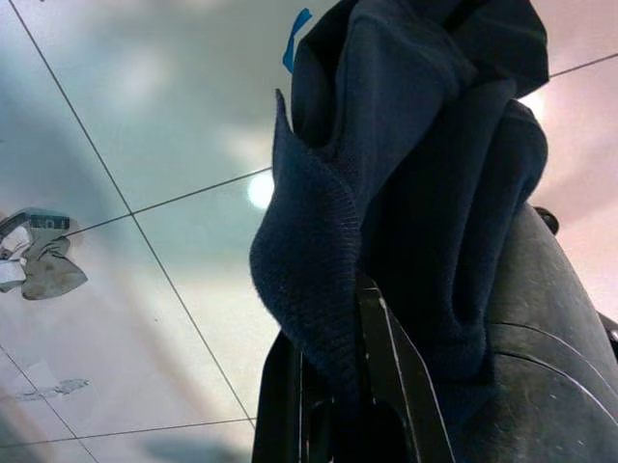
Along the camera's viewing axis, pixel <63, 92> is 70.1 centimetres out.
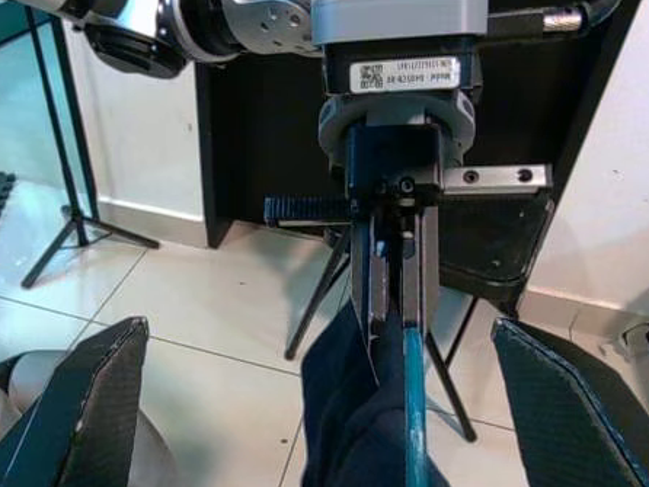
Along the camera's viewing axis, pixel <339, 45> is 22.5 centimetres out.
